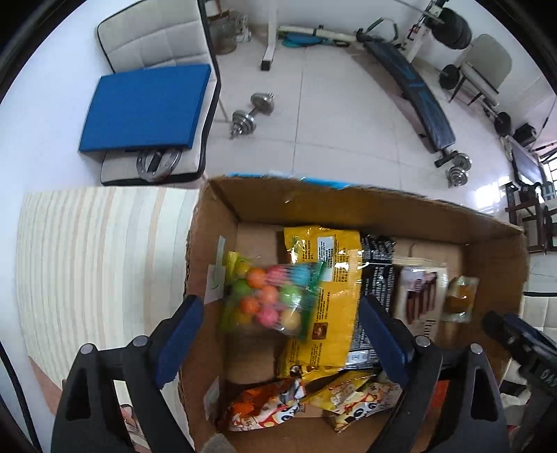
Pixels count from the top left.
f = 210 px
Q: Which is closest to the camera between the spot at pixel (x=202, y=66) and the spot at pixel (x=314, y=58)?
(A) the spot at pixel (x=314, y=58)
(B) the spot at pixel (x=202, y=66)
A: B
Q: Estimate the camera's range to the spot at pixel (x=220, y=340).
(A) 7.1 inches
(B) 11.4 inches
(C) 29.1 inches
(D) 18.2 inches
A: A
Q: How much deeper does the spot at pixel (x=430, y=196) sit in the image than the spot at pixel (x=140, y=133)?
(A) 39.8 inches
(B) 21.1 inches
A: B
Q: What's the straight distance from the spot at pixel (x=262, y=358) over to the spot at pixel (x=314, y=58)?
(A) 99.8 inches
(B) 66.9 inches
A: B
Q: From the camera, how far is the spot at pixel (x=383, y=226)?
(A) 7.1 inches
(B) 2.5 inches
(C) 4.3 inches
(D) 12.0 inches
A: A
Q: what depth is the spot at pixel (x=262, y=358) at
(A) 8.1 inches
(B) 5.1 inches
A: A
Q: Straight-line distance, the spot at pixel (x=430, y=196) to the spot at pixel (x=140, y=133)?
(A) 90.1 inches
(B) 20.1 inches
(C) 54.6 inches
(D) 33.1 inches
A: C
